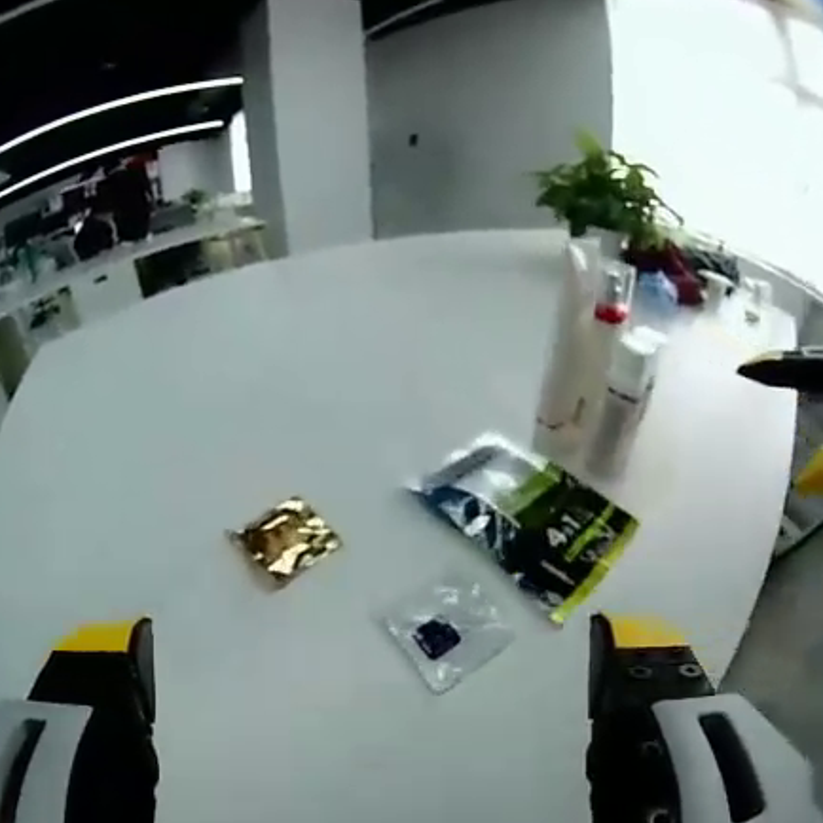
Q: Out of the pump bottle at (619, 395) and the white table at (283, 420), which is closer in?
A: The pump bottle.
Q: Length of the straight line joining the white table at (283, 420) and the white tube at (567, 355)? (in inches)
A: ~10.5 inches.
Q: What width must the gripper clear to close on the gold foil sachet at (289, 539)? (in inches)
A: ~2.3 inches.
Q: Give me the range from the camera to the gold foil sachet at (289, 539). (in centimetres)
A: ~27.9 centimetres.
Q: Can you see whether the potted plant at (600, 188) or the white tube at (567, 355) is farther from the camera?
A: The potted plant.
